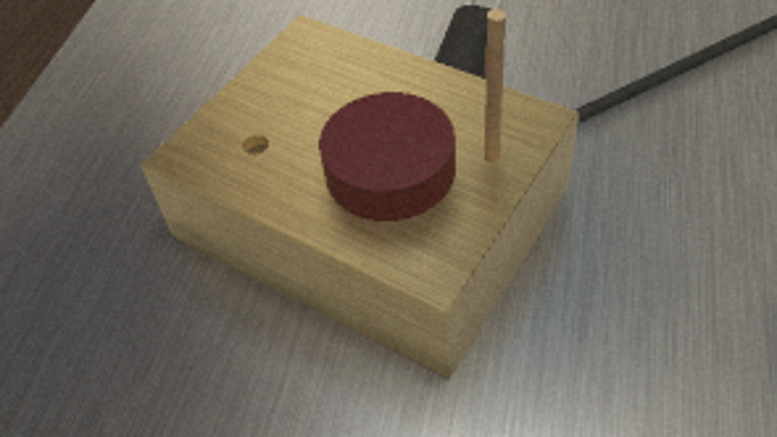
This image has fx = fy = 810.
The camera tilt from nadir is 38 degrees.
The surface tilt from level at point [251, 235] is 89 degrees.
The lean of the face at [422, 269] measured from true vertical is 90 degrees.
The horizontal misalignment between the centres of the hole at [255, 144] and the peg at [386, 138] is 2.0 inches.
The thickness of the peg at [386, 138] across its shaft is 1.8 inches.
